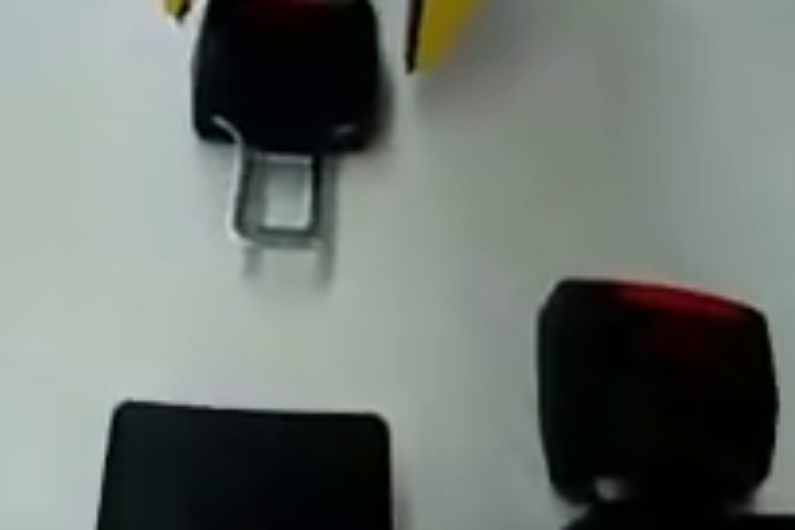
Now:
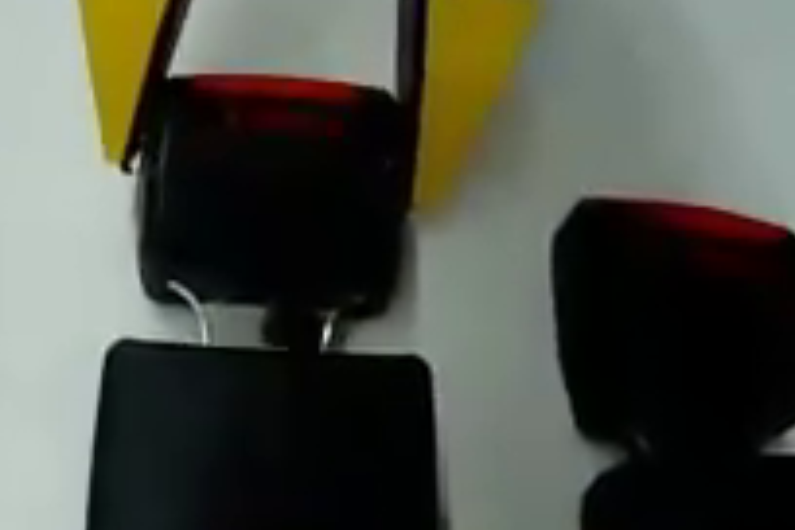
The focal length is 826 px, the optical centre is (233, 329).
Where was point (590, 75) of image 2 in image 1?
[592, 158]
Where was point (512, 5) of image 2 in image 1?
moved
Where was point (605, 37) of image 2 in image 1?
[610, 120]
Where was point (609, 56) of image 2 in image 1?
[612, 139]
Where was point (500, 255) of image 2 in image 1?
[496, 326]
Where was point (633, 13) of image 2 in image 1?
[638, 97]
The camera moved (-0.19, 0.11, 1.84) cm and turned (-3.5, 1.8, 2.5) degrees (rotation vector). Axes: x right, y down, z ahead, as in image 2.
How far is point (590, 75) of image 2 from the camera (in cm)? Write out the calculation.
In image 1: (592, 158)
Lens distortion: too large to triangulate
Estimated depth ≈ 19.9 cm
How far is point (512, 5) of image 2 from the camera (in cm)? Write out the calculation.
In image 1: it moved, so can't triangulate
Estimated depth ≈ 14.4 cm
